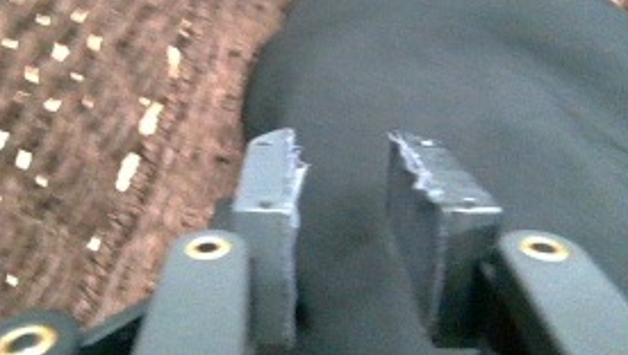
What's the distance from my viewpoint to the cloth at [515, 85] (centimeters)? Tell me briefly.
15.1 centimeters from the camera.

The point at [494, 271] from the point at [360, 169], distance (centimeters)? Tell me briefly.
About 6.3 centimeters.

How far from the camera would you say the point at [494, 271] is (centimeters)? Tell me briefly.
Close to 7.5 centimeters.

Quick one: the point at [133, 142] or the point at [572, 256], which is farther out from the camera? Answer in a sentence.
The point at [133, 142] is deeper.

